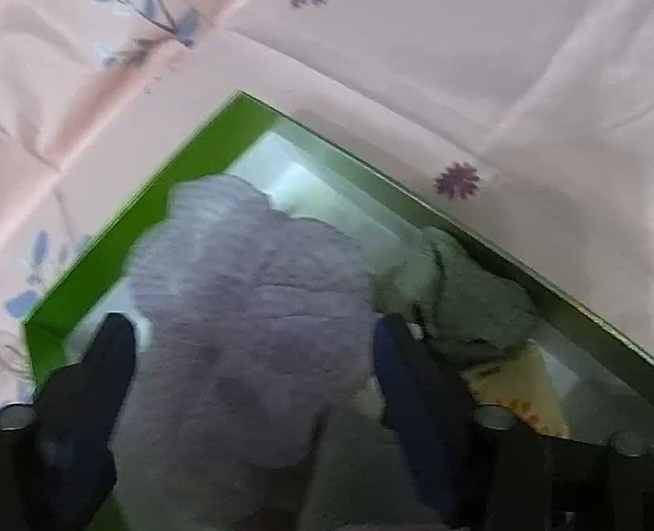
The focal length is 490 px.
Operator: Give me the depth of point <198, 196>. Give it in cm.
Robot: 18.6 cm
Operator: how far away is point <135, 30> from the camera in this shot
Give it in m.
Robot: 0.446 m
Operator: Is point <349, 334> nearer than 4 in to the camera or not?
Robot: No
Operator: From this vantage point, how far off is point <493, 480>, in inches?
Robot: 2.8 in
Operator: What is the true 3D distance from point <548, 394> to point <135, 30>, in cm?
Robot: 49.6 cm
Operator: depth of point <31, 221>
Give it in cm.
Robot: 46.1 cm
